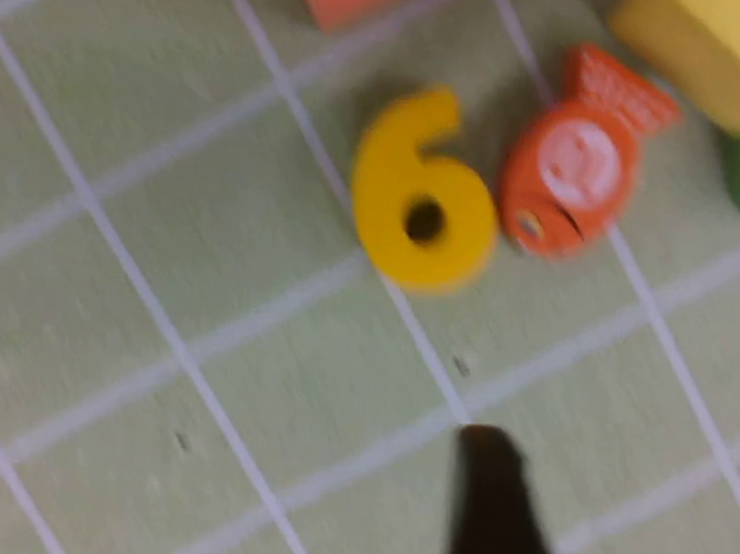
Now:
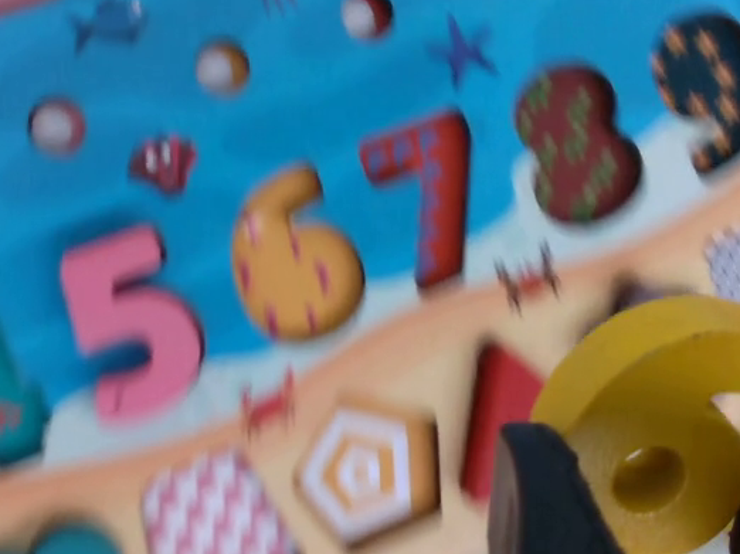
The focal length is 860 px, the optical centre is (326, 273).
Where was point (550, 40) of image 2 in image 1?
out of view
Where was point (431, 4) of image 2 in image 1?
out of view
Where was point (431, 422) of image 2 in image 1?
out of view
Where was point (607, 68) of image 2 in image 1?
out of view
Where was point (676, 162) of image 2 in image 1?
out of view
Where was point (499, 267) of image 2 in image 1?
out of view
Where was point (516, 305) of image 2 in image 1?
out of view
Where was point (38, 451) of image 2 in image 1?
out of view
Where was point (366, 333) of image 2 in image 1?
out of view
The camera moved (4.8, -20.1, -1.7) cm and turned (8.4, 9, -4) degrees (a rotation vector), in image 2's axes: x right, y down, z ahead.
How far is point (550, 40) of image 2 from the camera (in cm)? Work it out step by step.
Same point in image 1: out of view, so can't triangulate
Estimated depth: about 22.3 cm
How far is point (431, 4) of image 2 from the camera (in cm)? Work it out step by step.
Same point in image 1: out of view, so can't triangulate
Estimated depth: about 21.9 cm
